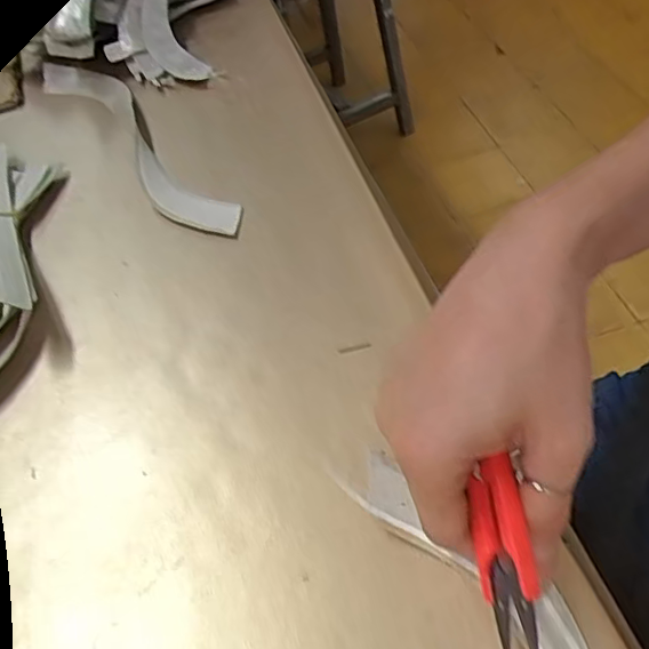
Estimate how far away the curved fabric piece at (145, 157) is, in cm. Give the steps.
Opposite edges: (63, 65), (225, 236)
Actual span ~ 17.5 cm
Span in the image = sqrt((225 - 63)**2 + (236 - 65)**2) = 236 px
Focal length ~ 660 px
Distance = focal length * actual span / span in the image = 660 * 17.5 / 236 = 48.9 cm
